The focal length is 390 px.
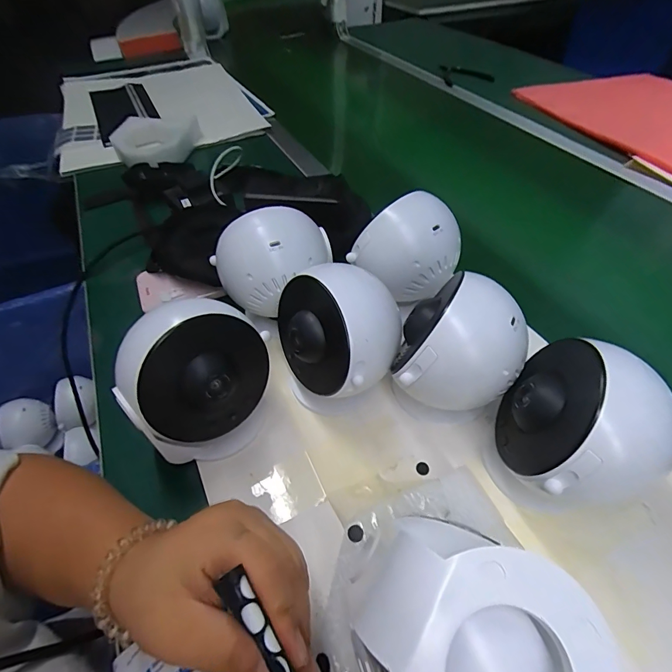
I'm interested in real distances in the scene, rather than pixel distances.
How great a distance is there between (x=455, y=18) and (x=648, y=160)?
4.630 feet

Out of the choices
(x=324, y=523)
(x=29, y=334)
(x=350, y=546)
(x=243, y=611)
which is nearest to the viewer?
(x=243, y=611)

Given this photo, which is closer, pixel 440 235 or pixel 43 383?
pixel 440 235

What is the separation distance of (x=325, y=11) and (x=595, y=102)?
32.32 inches

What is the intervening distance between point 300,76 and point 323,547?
116.9 centimetres

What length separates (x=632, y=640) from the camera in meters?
0.240

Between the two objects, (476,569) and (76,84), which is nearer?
(476,569)

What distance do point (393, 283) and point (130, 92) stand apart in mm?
953

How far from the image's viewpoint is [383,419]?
0.346 meters

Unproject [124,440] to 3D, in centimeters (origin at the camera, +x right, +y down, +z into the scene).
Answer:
(-24.2, 12.0, 44.7)

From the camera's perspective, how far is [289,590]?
0.554ft

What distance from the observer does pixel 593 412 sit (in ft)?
0.716

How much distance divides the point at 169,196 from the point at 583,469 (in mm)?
577

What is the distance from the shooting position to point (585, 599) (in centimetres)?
15.4

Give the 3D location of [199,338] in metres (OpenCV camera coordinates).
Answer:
(-0.095, 0.002, 0.273)

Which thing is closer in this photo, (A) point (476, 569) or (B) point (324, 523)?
(A) point (476, 569)

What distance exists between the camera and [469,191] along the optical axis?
6.299 ft

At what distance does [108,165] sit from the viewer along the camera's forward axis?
2.273ft

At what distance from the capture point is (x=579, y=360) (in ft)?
0.820

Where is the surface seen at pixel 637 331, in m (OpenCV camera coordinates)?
(0.904, -0.015, 1.166)

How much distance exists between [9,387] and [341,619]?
861 millimetres

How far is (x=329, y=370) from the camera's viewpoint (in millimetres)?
323

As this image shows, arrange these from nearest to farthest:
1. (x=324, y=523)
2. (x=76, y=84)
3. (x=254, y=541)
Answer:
1. (x=254, y=541)
2. (x=324, y=523)
3. (x=76, y=84)
